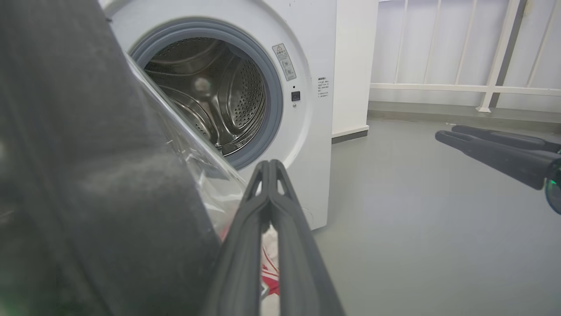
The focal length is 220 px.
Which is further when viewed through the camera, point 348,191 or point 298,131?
point 348,191

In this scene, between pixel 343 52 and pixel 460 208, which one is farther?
pixel 343 52

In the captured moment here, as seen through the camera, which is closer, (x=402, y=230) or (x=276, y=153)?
(x=276, y=153)

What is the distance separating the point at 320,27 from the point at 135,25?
35.2 cm

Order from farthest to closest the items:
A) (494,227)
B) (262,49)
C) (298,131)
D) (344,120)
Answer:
(344,120) > (494,227) > (298,131) > (262,49)

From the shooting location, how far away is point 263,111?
53.2 cm

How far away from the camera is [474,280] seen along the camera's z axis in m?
0.536

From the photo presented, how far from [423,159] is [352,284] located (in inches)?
30.75

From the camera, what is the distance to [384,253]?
2.097 ft

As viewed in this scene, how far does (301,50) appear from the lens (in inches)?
18.44

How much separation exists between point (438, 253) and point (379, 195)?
0.283 meters

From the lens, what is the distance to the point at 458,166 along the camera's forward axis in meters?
0.984

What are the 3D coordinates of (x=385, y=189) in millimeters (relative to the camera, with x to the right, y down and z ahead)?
(448, 159, 891)

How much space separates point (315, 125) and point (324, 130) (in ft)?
0.085

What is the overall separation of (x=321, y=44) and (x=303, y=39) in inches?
1.63

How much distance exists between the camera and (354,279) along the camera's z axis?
0.577 meters

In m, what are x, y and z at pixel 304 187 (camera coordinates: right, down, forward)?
(0.075, 0.103, 0.624)

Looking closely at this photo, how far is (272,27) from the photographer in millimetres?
436

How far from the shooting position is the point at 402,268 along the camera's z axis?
0.590m

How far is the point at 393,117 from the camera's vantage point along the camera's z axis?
154.4cm

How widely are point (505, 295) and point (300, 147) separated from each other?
638mm

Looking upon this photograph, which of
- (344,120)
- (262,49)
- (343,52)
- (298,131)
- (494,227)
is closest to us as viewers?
(262,49)

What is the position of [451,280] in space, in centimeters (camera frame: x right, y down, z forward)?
(46.1, 34.3, 54.4)
